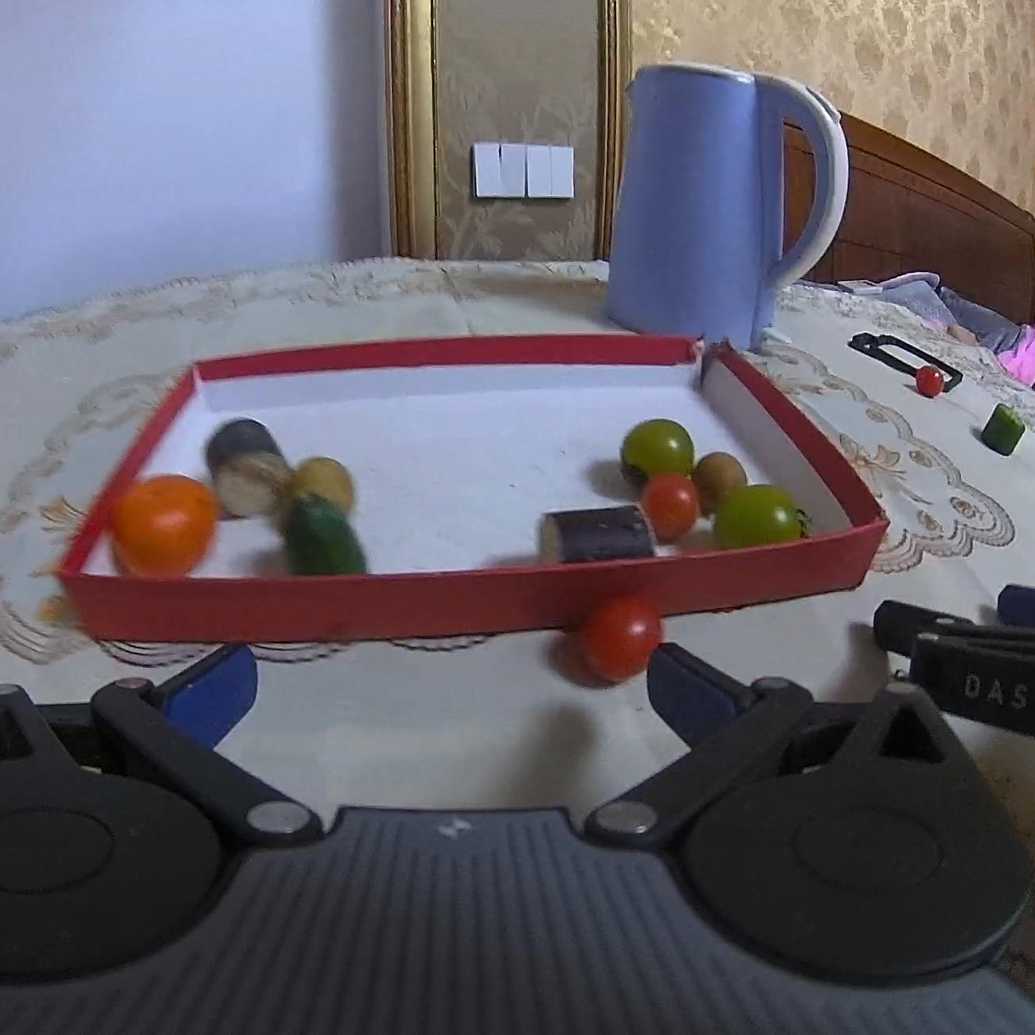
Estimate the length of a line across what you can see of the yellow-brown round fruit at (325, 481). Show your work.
Real size ≈ 2.5 cm
Endpoints: (292, 473), (353, 489)
Size in the image = √((353 − 292)² + (489 − 473)²) = 63 px
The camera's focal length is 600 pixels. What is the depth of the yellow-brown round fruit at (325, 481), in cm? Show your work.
Distance from the camera = focal length × real size / size in the image = 600 × 2.5 / 63 = 23.8 cm
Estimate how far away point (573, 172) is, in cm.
86.4
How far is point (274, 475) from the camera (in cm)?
23.6
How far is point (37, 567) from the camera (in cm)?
21.7
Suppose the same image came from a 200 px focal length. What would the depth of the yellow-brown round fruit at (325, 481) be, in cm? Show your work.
Distance from the camera = focal length × real size / size in the image = 200 × 2.5 / 63 = 7.9 cm
